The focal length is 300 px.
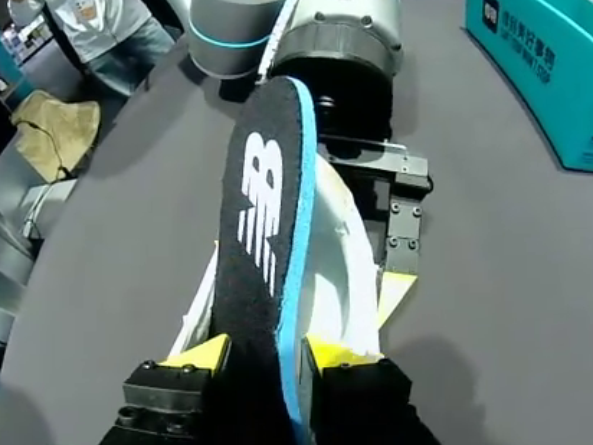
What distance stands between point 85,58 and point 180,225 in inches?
50.04

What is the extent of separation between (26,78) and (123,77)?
1.117 m

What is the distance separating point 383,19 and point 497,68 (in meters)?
0.289

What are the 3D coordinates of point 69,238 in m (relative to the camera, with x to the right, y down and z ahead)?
(-0.270, 0.018, 0.292)

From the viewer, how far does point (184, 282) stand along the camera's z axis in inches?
9.25

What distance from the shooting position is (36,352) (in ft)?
0.697

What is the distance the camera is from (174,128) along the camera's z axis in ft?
1.196

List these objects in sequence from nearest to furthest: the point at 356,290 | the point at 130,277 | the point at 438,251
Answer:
the point at 356,290, the point at 438,251, the point at 130,277

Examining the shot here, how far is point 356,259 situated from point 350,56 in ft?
0.299

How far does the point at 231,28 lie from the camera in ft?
0.825

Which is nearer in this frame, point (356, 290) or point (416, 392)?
point (356, 290)

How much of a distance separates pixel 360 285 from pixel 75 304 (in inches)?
10.98

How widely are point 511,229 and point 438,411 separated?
0.153 metres

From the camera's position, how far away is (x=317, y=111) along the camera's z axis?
0.150 meters

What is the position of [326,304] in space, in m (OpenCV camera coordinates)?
(0.014, 0.037, 0.136)

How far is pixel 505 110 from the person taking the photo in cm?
28.6

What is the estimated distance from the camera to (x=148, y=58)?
1.074 metres

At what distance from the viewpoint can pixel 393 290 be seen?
0.164 m

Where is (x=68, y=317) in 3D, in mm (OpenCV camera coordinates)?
(-226, 96, 232)

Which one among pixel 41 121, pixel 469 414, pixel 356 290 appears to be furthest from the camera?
pixel 41 121

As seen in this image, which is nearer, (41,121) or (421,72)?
(421,72)

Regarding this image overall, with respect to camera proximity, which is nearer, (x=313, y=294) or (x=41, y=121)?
(x=313, y=294)

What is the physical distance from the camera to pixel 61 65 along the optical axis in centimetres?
242.0
